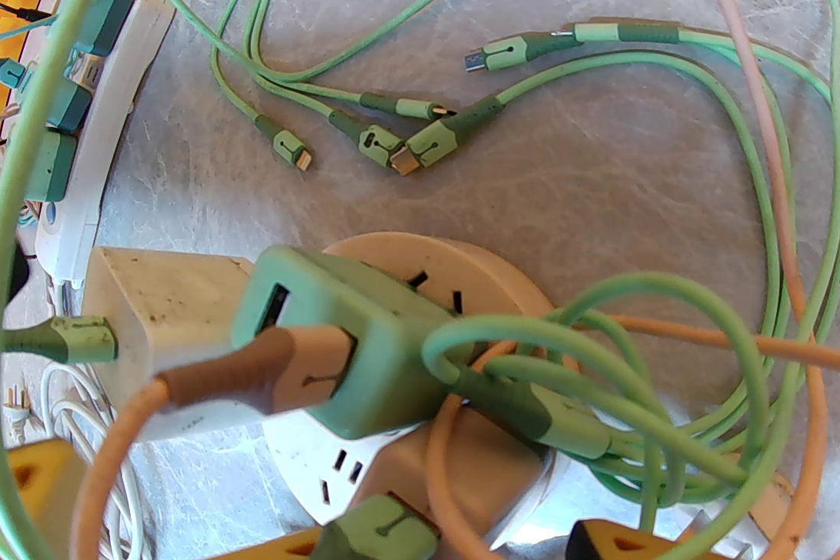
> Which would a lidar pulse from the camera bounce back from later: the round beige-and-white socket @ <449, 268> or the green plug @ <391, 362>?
the round beige-and-white socket
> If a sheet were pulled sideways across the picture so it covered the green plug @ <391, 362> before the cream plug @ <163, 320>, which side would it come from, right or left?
right
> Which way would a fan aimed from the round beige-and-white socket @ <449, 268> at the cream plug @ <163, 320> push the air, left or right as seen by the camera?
left
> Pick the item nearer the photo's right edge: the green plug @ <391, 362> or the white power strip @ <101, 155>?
the green plug
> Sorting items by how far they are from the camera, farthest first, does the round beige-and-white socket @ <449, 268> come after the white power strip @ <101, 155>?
yes
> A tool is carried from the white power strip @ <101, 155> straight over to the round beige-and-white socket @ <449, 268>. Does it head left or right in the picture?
right
